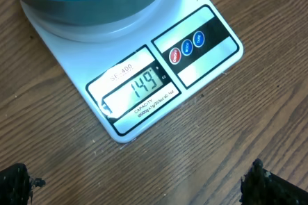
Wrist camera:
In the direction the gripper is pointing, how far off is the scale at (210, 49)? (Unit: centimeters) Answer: 14.1 centimeters
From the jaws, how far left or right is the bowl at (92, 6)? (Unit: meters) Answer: 0.029 meters to the left
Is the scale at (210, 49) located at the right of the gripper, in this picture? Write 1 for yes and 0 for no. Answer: 1
